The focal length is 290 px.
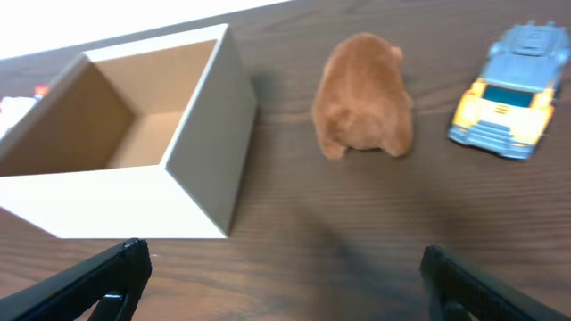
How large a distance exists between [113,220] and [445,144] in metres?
0.302

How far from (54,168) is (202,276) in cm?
18.3

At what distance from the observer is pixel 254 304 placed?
0.213m

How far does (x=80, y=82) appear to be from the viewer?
1.019ft

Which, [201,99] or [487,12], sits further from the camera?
[487,12]

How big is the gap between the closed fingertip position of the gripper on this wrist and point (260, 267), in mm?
145

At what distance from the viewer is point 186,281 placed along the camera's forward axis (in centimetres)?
23.6

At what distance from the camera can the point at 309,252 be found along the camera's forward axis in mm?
228

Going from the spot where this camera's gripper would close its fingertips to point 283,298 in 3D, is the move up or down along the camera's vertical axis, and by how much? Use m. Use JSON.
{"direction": "down", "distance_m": 0.067}

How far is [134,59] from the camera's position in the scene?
0.332 meters

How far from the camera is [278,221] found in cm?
25.2

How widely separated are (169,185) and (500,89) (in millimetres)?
248

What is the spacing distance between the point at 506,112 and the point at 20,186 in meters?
0.370

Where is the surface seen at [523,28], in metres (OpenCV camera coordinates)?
(0.198, -0.108, 0.236)

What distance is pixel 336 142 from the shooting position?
0.265 metres

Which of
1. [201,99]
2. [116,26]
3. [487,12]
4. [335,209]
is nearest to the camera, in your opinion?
[201,99]

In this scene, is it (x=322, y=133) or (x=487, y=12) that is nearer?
(x=322, y=133)

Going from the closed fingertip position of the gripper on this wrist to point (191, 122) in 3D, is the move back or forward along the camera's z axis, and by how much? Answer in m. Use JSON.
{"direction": "forward", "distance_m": 0.113}

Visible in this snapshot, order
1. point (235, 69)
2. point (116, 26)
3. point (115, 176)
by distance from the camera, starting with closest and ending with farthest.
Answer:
1. point (115, 176)
2. point (235, 69)
3. point (116, 26)

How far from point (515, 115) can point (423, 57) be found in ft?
0.539

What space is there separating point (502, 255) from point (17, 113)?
577mm

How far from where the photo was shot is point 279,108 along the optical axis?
0.350 metres

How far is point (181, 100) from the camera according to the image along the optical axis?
1.231 feet

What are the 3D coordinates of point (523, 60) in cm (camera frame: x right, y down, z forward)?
(17.6, -7.3, 21.0)

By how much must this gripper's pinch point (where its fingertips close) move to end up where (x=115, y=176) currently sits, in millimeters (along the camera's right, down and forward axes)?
(-110, -23, 95)

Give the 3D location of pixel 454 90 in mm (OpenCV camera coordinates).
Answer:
(181, -73, 303)

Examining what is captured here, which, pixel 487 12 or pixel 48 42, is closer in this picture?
pixel 487 12
